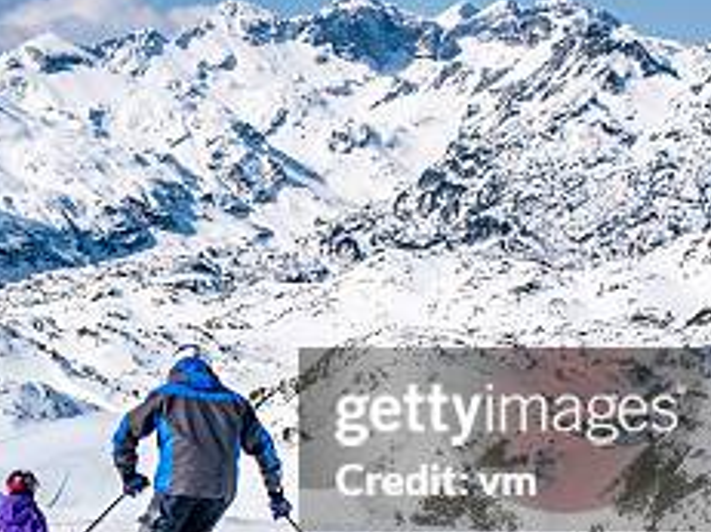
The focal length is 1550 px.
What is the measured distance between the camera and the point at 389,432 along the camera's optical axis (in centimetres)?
8059

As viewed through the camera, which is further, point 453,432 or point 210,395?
point 453,432

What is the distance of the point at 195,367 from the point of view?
1199 cm

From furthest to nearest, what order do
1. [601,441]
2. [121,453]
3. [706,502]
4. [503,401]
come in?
1. [503,401]
2. [601,441]
3. [706,502]
4. [121,453]

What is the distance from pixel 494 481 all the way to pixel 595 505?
6515mm

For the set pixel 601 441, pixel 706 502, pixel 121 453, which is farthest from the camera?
pixel 601 441

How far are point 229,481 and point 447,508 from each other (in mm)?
55289

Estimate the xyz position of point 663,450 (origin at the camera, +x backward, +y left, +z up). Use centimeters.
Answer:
(-6203, -1171, -713)

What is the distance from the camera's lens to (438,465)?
73.2 meters

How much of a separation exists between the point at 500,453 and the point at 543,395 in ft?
30.3

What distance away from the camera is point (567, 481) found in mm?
65324

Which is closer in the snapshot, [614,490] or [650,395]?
[614,490]

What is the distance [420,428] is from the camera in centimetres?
7899

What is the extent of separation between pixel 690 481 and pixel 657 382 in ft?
62.2

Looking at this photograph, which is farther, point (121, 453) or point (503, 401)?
point (503, 401)

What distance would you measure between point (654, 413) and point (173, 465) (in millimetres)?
56402

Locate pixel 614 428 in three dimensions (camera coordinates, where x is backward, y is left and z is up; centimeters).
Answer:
(-6604, -1051, -673)

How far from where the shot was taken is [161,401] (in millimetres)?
11857

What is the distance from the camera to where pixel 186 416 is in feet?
39.0

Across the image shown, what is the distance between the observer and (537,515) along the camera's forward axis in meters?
63.4

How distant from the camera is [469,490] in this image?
219 feet

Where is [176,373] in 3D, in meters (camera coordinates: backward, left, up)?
(-12.04, 1.38, -0.84)

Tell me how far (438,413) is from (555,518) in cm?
1838
